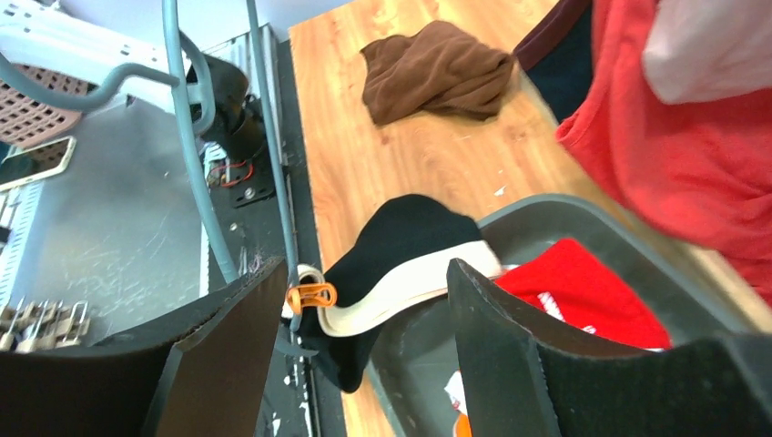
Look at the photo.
gripper advance to level with the grey tray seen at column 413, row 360	6.1 cm
forward reach from fingertips to the orange clip	5.7 cm
claw tip to the cloth seen at column 438, row 73 distance	41.6 cm
the grey tray L/R of the gripper	right
the orange clip lateral offset from the jaws	left: 4.6 cm
